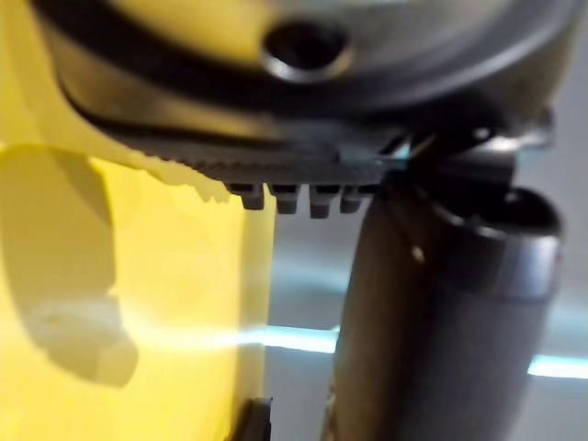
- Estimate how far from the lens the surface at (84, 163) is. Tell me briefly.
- Somewhere near 10.7 centimeters.
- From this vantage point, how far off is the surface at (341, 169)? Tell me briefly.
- 6.1 centimeters from the camera.
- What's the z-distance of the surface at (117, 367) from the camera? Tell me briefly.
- I'd estimate 13.4 centimeters.
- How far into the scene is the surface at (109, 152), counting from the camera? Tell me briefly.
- 11.8 centimeters, roughly.
